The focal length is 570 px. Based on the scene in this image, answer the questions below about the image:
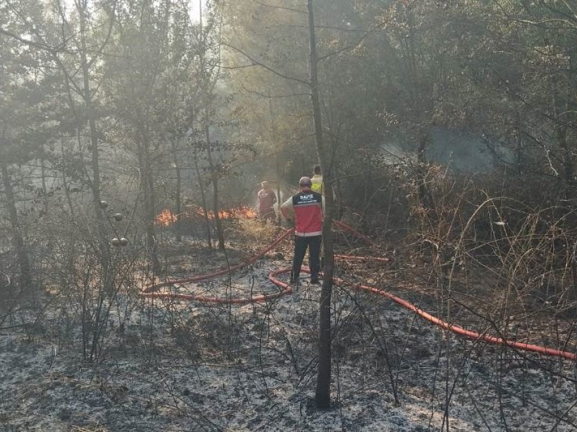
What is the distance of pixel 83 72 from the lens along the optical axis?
38.0 feet

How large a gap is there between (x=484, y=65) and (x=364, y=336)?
5757mm

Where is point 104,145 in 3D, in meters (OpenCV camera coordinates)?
(-4.13, -1.58, 12.93)

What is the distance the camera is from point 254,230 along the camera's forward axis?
1453cm

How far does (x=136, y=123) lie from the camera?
34.0 ft

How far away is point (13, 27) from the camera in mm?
10827

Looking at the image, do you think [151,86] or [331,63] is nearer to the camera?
[151,86]

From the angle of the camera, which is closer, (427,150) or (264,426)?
(264,426)

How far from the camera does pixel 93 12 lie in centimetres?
1063

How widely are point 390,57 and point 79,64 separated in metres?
7.58

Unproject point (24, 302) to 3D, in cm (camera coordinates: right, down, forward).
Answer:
(-383, 126, 841)

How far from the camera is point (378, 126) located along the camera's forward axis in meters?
14.7

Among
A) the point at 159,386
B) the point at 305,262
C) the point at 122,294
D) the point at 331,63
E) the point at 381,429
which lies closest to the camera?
the point at 381,429

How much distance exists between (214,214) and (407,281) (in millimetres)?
7486

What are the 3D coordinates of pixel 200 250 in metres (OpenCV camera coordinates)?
(-2.02, 0.80, 13.26)

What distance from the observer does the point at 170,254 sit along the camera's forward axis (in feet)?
40.5

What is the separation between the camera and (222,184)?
19.4 metres

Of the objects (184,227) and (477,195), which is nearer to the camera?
(477,195)

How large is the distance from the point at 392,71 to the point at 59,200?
9133 mm

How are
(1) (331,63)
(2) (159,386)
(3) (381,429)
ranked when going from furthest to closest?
(1) (331,63)
(2) (159,386)
(3) (381,429)

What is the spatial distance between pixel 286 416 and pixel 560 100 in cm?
684

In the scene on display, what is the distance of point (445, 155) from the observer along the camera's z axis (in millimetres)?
16413

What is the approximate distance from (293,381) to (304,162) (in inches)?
500
